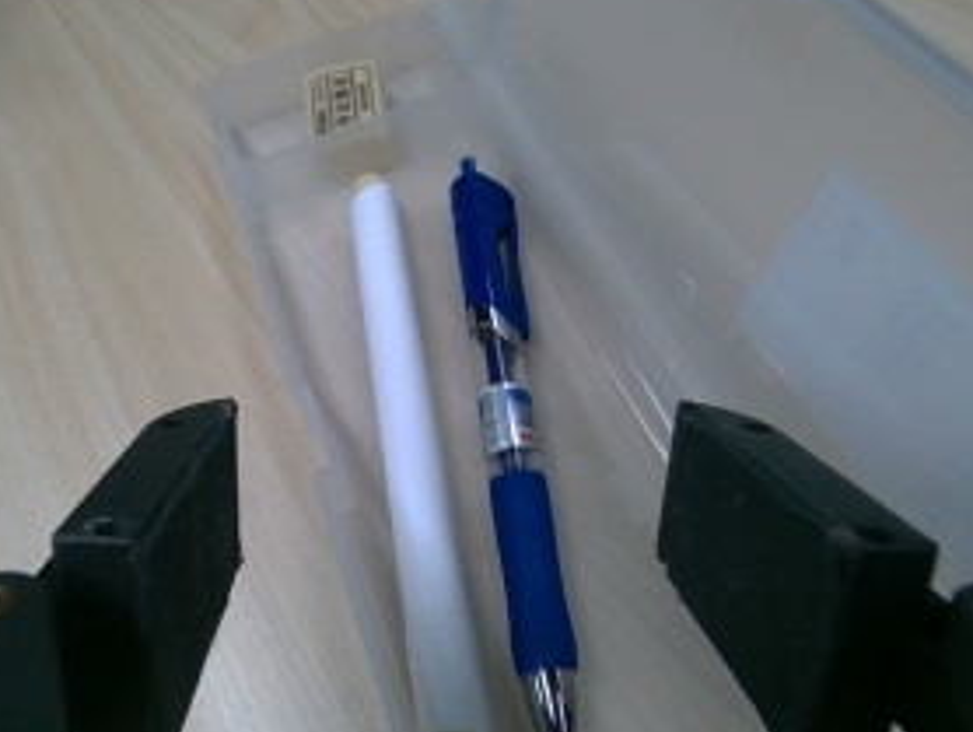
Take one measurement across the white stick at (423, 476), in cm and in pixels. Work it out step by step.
Real span ≈ 1.1 cm
Edges: (388, 482), (443, 474)
Span in the image = √((443 − 388)² + (482 − 474)²) = 56 px
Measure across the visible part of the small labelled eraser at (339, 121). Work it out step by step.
Real span ≈ 1.9 cm
Edges: (313, 127), (379, 114)
Span in the image = √((379 − 313)² + (127 − 114)²) = 67 px
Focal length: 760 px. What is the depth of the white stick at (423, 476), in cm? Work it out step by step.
Depth = focal length × real span ÷ span in the image = 760 × 1.1 ÷ 56 = 14.9 cm
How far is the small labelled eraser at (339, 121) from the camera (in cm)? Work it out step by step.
Depth = focal length × real span ÷ span in the image = 760 × 1.9 ÷ 67 = 21.6 cm
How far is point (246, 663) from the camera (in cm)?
15.4
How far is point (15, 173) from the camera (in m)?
0.250
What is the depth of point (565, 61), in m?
0.170
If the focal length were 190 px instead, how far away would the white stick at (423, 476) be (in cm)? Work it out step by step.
Depth = focal length × real span ÷ span in the image = 190 × 1.1 ÷ 56 = 3.7 cm
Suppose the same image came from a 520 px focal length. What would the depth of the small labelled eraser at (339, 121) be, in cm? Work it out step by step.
Depth = focal length × real span ÷ span in the image = 520 × 1.9 ÷ 67 = 14.7 cm
